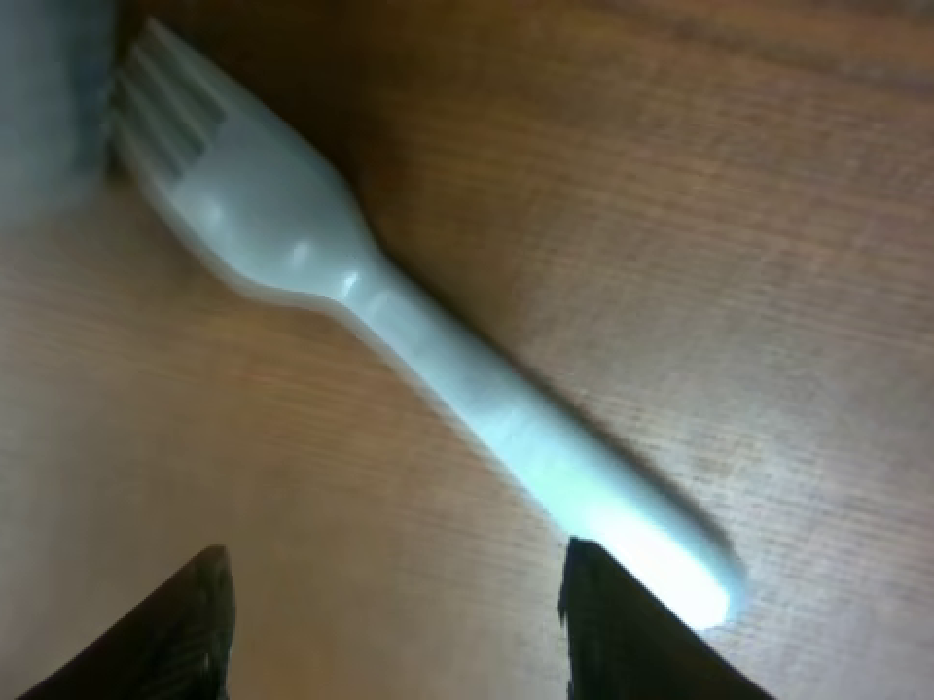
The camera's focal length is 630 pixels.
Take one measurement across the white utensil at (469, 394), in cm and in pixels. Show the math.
True span ≈ 16.3 cm
Edges: (120, 79), (723, 622)
Span in pixels = √((723 - 120)² + (622 - 79)²) = 811 px
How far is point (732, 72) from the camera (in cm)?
10.1
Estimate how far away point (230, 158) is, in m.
0.109
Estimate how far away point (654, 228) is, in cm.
11.0
